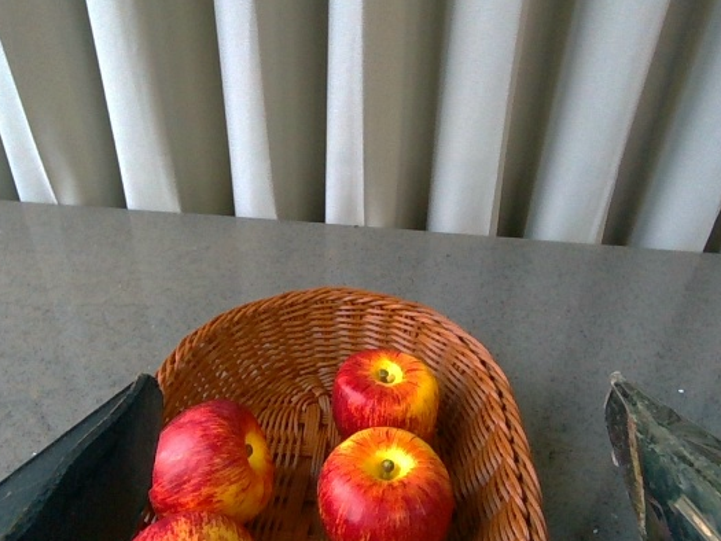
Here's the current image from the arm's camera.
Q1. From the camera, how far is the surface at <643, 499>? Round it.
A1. Roughly 9 centimeters

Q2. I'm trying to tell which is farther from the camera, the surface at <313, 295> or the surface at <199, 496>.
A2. The surface at <313, 295>

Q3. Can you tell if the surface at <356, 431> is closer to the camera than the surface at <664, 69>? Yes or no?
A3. Yes

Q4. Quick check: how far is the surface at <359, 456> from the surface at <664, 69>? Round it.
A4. Roughly 55 centimeters

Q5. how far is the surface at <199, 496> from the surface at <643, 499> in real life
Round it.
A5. Roughly 23 centimeters

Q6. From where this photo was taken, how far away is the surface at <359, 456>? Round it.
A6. Roughly 28 centimeters

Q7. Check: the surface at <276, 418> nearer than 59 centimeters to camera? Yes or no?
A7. Yes

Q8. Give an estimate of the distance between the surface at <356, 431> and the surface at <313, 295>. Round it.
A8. Roughly 14 centimeters

